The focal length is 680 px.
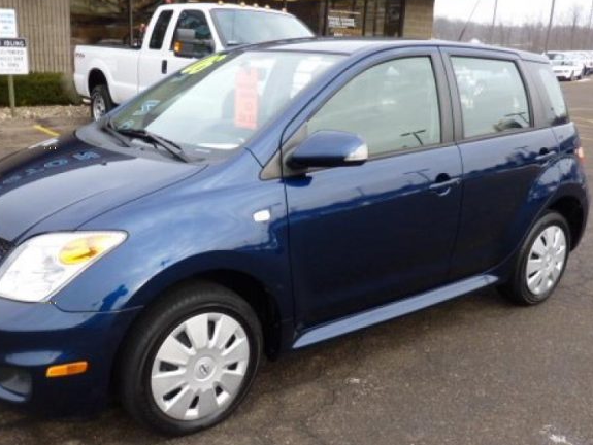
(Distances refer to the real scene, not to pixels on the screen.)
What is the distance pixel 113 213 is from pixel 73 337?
1.64 feet

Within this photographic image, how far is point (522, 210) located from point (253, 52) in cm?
185

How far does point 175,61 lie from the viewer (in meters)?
9.03

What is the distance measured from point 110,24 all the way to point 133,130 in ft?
45.5

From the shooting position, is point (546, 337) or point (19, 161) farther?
point (546, 337)

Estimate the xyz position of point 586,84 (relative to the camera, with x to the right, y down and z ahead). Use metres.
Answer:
(14.14, -6.71, 34.68)

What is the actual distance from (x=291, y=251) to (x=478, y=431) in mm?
1165

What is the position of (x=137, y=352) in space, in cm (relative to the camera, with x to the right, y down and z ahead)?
(-61, 50, 258)

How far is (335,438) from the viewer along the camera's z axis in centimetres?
295

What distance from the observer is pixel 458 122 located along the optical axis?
3803 mm

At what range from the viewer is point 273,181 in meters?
2.98

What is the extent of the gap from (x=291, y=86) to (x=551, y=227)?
2129 mm

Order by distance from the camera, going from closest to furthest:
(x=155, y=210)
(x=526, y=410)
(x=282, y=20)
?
(x=155, y=210) → (x=526, y=410) → (x=282, y=20)

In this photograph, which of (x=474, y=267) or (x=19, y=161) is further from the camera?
(x=474, y=267)

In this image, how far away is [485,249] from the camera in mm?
4037

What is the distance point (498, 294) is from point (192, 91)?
97.7 inches

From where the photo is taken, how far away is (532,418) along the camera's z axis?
3.22m

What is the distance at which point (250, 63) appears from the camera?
370 cm

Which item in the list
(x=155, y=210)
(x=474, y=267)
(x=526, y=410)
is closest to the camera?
(x=155, y=210)

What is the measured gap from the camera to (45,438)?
109 inches

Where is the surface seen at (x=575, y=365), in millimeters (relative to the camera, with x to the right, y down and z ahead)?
(1522, 782, 3800)

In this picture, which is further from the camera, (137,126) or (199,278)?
(137,126)

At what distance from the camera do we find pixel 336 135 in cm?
298
